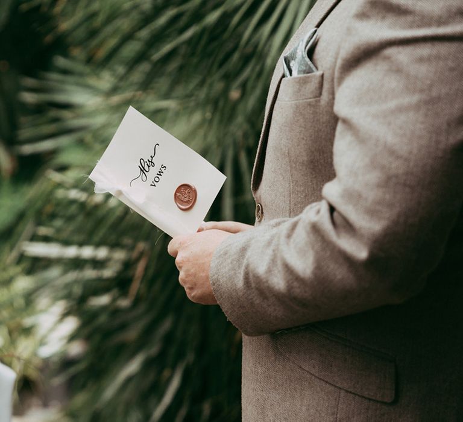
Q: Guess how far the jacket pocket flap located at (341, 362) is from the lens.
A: roughly 1.000 meters
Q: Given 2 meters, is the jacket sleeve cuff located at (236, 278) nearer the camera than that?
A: yes
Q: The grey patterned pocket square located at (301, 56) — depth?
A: roughly 0.998 meters
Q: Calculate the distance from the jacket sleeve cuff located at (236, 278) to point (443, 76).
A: roughly 0.331 meters
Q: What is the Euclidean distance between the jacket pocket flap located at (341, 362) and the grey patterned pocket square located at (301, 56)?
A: roughly 0.370 meters
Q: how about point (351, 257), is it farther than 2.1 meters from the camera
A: no
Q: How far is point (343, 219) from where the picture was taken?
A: roughly 0.899 meters
